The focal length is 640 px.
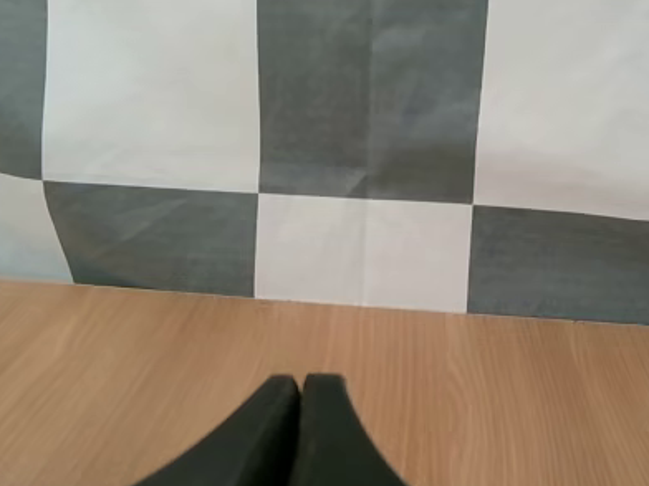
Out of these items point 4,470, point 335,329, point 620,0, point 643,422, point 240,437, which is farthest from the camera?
point 335,329

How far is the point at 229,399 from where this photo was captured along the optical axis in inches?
15.22

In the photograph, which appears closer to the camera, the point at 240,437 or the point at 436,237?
the point at 240,437

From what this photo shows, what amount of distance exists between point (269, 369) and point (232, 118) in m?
0.18

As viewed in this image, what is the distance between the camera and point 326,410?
0.10 metres

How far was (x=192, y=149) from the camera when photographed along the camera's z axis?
481mm

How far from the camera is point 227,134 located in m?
0.47

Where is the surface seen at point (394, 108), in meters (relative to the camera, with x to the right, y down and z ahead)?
(0.050, -0.095, 0.446)

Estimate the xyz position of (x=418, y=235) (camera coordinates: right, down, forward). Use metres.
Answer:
(0.069, -0.006, 0.469)

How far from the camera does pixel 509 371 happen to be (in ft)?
1.34

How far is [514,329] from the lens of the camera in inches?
17.88

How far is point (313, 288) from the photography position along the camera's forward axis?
19.30 inches

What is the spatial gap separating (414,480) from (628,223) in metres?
0.24

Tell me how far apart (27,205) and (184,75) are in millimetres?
169

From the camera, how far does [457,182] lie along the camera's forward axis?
0.45 m

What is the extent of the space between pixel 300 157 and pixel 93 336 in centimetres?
18.8

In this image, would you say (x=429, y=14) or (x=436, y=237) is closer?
(x=429, y=14)

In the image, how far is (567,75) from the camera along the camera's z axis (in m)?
0.41

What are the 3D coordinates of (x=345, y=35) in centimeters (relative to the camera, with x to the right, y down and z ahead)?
(1.5, -14.3, 43.9)

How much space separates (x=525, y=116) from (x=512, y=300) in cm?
13.5

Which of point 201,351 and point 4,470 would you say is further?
point 201,351

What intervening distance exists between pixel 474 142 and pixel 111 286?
0.30 m

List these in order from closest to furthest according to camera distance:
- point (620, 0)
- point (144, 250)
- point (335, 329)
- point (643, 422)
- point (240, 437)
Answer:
1. point (240, 437)
2. point (643, 422)
3. point (620, 0)
4. point (335, 329)
5. point (144, 250)
